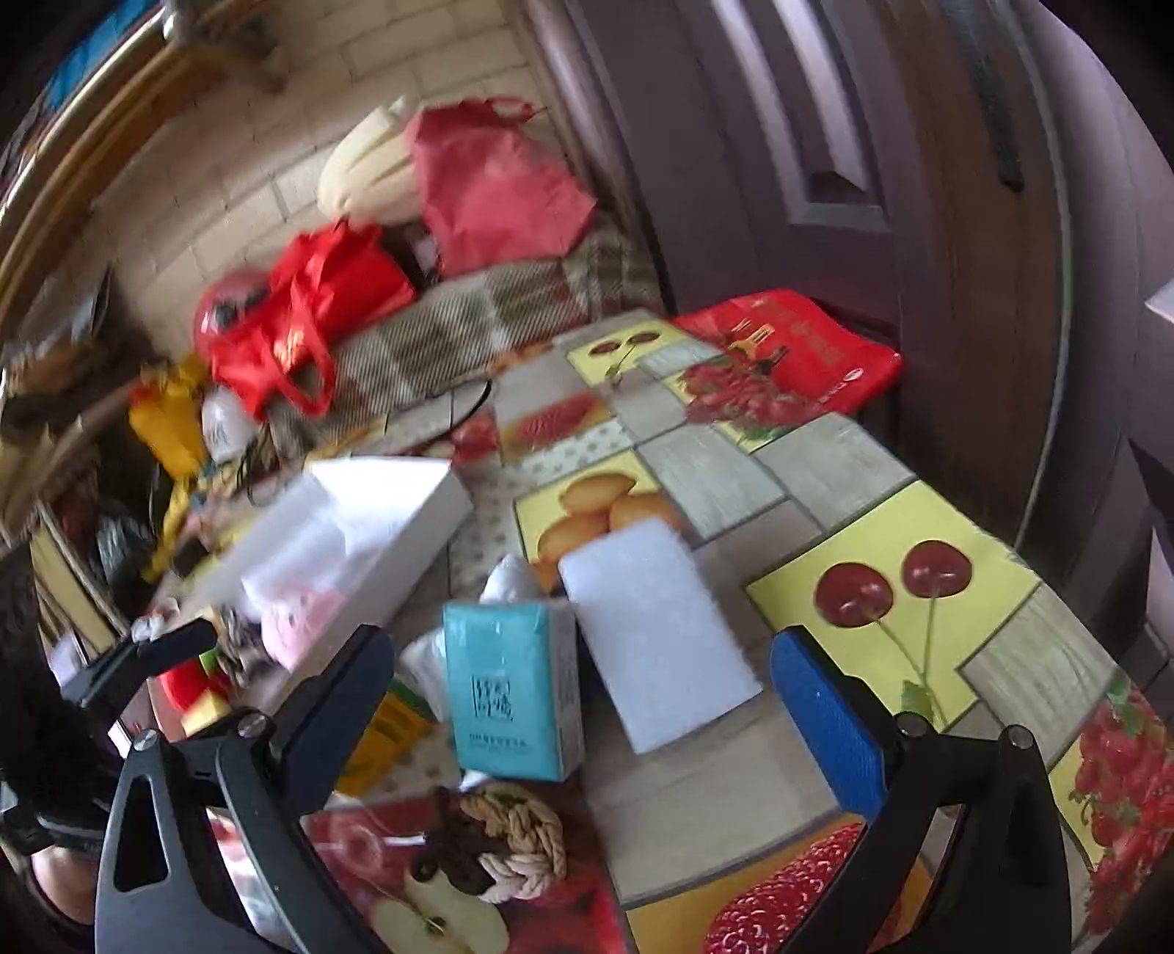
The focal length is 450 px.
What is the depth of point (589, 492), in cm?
31.0
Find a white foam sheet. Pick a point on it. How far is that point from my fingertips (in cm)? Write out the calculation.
Where the fingertips would meet: at (586, 620), depth ≈ 12.9 cm
White foam sheet: at (666, 654), depth ≈ 16.1 cm
Ahead = object depth - fingertip depth = 16.1 - 12.9 = 3.2 cm
Right of the fingertips ≈ 3.1 cm
Down from the fingertips ≈ 2.3 cm
Straight-line distance = √(ahead² + right² + down²) = √(3.2² + 3.1² + 2.3²) = 5.0 cm
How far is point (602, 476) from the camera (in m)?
0.320
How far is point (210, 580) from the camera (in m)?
0.332
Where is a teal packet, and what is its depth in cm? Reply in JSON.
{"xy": [511, 657], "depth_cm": 15.6}
